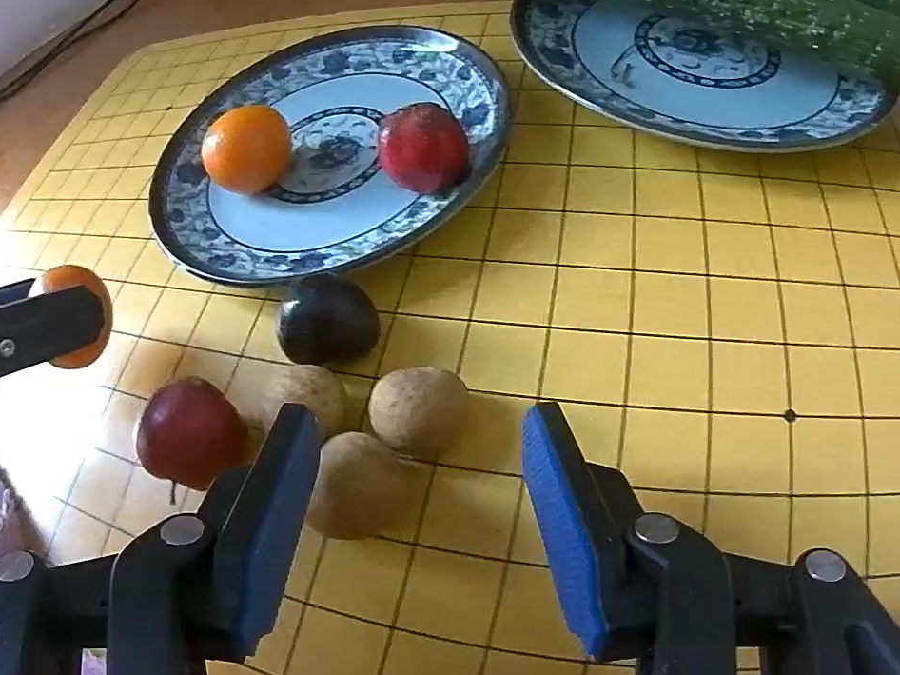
(1) If the photo is trimmed a little at a time from the top, which of the dark fruit at (329,321) or the red fruit at (424,149) gets cut off first?
A: the dark fruit
B: the red fruit
Solution: B: the red fruit
(2) If someone viewed this photo upside down, would the red fruit at (424,149) look higher than the dark fruit at (329,321) to them?
A: no
B: yes
Solution: A: no
